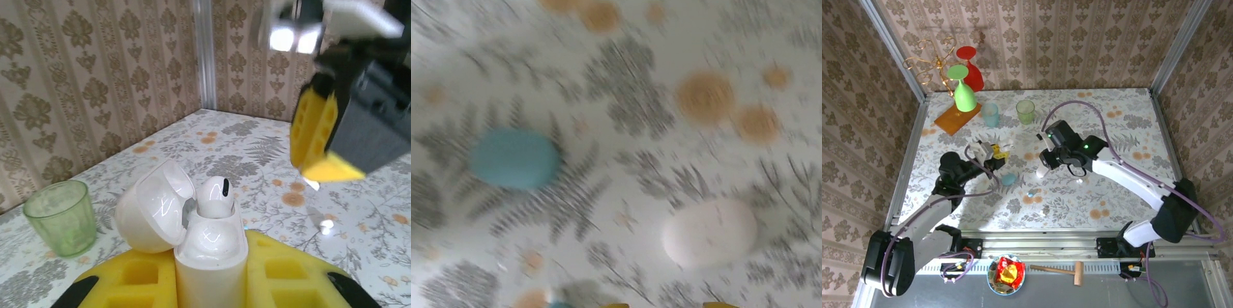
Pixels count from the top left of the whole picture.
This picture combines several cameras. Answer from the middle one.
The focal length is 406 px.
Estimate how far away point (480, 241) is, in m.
0.29
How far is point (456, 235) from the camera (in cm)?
29.4
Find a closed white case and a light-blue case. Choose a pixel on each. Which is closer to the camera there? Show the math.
Closed white case: pixel (709, 231), depth ≈ 24.9 cm
Light-blue case: pixel (513, 158), depth ≈ 27.4 cm
Comparison: 24.9 < 27.4
Closer to the camera: closed white case
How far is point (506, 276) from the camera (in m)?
0.28
